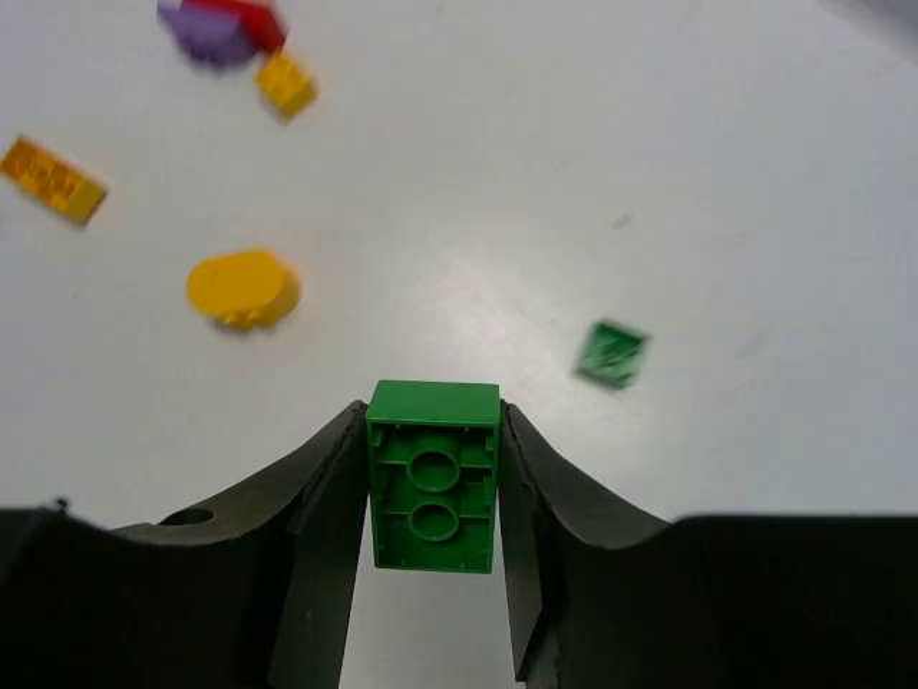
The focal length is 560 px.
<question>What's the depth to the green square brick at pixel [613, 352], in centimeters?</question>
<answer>33.4 centimeters</answer>
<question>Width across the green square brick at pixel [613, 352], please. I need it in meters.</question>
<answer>0.032 meters</answer>
